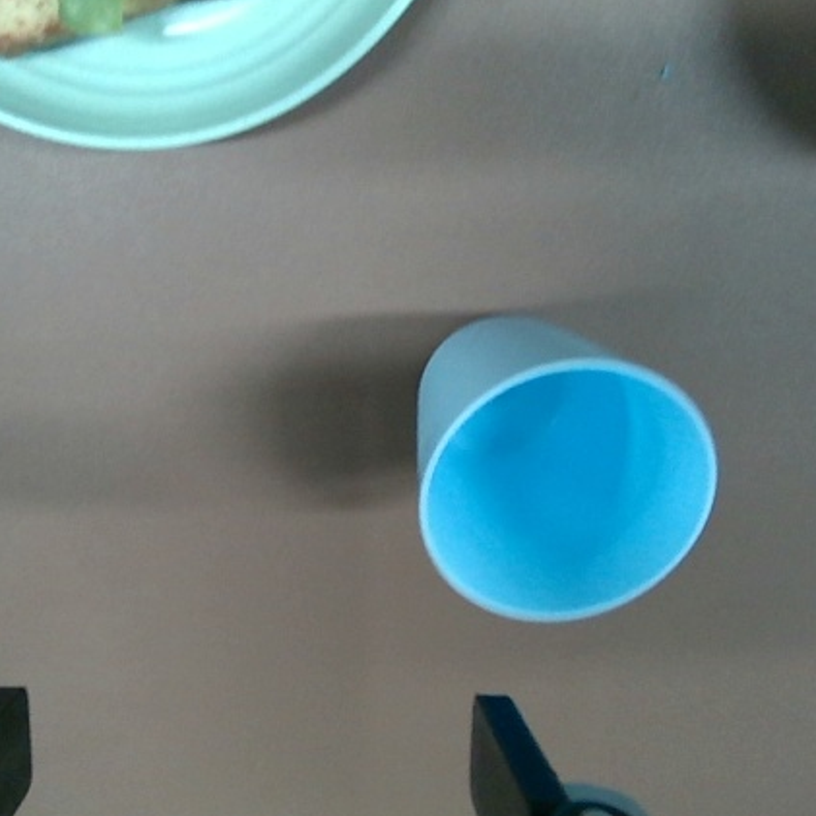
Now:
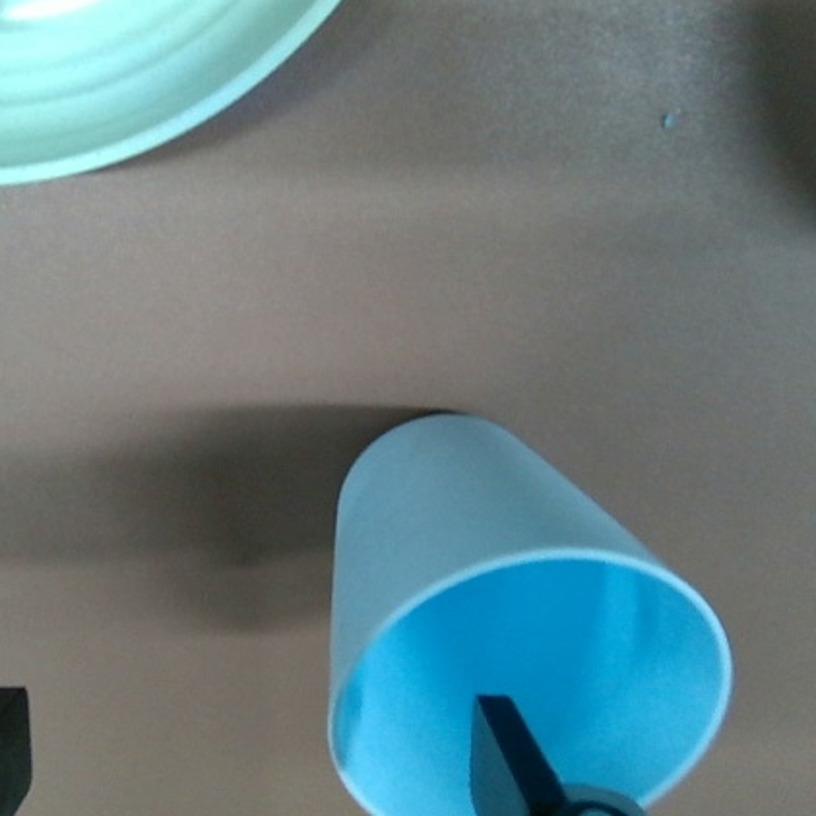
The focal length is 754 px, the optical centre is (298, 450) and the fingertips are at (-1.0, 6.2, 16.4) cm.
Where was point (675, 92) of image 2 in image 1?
[670, 48]
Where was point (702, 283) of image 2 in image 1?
[704, 202]
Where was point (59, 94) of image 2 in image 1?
[209, 83]
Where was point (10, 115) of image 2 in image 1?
[175, 101]
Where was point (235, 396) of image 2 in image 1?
[337, 309]
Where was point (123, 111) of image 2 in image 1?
[255, 91]
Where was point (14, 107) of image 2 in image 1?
[179, 95]
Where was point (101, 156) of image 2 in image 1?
[238, 124]
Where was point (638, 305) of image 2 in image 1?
[652, 222]
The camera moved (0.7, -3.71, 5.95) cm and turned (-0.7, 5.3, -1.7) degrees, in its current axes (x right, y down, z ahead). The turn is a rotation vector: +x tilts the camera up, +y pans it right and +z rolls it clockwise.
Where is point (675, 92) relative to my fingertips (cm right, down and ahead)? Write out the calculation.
Match in image 1: (670, 48)
Lens distortion: small
Without the rotation = (670, 48) rotated by (0.7, -5.3, 1.7) degrees = (600, 63)
Shift in x = 600 - 675 = -75 px
Pixels from centre = 600 - 298 = 302 px
Depth = (focal length * move right - pixels from centre * move ahead) / shift = (754 * 0.7 - 302 * 5.95) / (-75) = (527.8 - 1796.9) / (-75) = -1269.1 / (-75) = 16.9 cm
Right of the camera = (x - centre x) * depth / focal length = (675 - 298) * 16.9 / 754 = 8.4 cm
Down from the camera = (y - centre y) * depth / focal length = (92 - 450) * 16.9 / 754 = -8.0 cm
Offset = (right, down, depth) - fingertips = (8.4, -8.0, 16.9) - (-1.0, 6.2, 16.4) = (9.4, -14.2, 0.5) cm
Between the fingers? no
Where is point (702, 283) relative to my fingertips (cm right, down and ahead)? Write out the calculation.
Match in image 1: (704, 202)
Lens distortion: small
Without the rotation = (704, 202) rotated by (0.7, -5.3, 1.7) degrees = (626, 214)
Shift in x = 626 - 702 = -76 px
Pixels from centre = 626 - 298 = 328 px
Depth = (focal length * move right - pixels from centre * move ahead) / shift = (754 * 0.7 - 328 * 5.95) / (-76) = (527.8 - 1951.6) / (-76) = -1423.8 / (-76) = 18.7 cm
Right of the camera = (x - centre x) * depth / focal length = (702 - 298) * 18.7 / 754 = 10.0 cm
Down from the camera = (y - centre y) * depth / focal length = (283 - 450) * 18.7 / 754 = -4.1 cm
Offset = (right, down, depth) - fingertips = (10.0, -4.1, 18.7) - (-1.0, 6.2, 16.4) = (11.0, -10.3, 2.3) cm
Between the fingers? no
